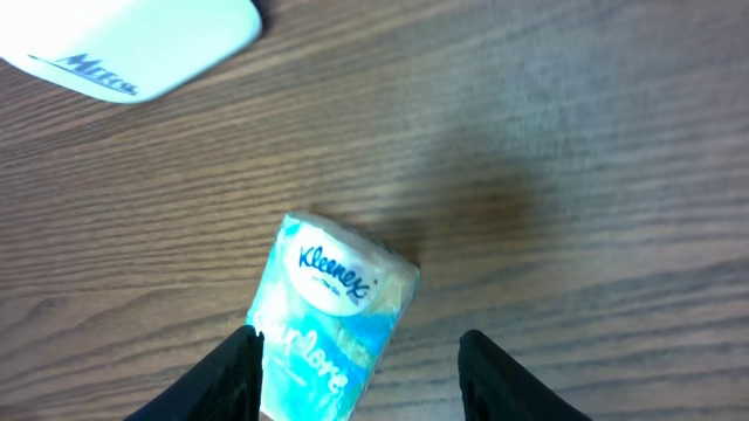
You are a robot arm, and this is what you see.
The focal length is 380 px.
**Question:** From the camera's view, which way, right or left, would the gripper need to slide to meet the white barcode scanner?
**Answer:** left

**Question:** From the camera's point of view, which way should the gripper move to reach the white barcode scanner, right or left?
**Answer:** left

